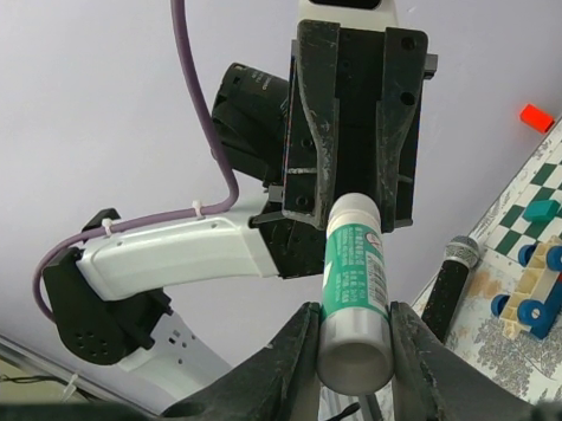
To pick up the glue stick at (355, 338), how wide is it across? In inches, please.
0.7 in.

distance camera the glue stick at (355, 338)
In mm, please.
122 mm.

